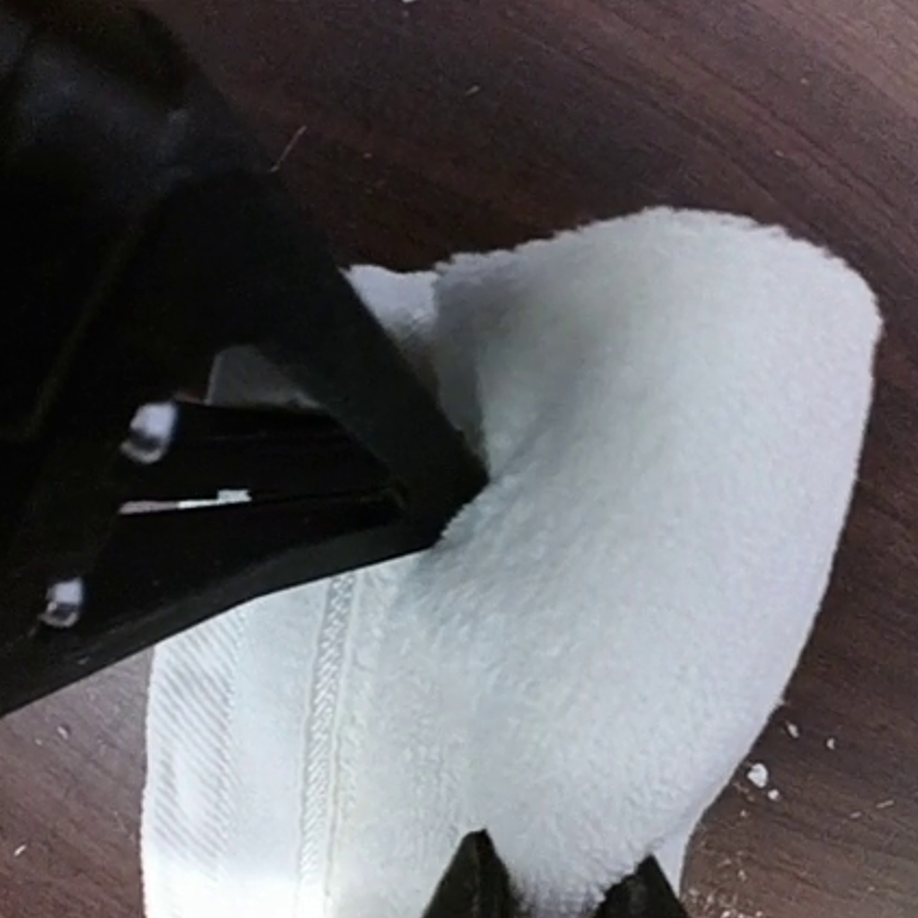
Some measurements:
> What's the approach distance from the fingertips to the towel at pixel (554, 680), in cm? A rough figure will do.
Around 1 cm to go.
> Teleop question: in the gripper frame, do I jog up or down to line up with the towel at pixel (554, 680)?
Shift up.
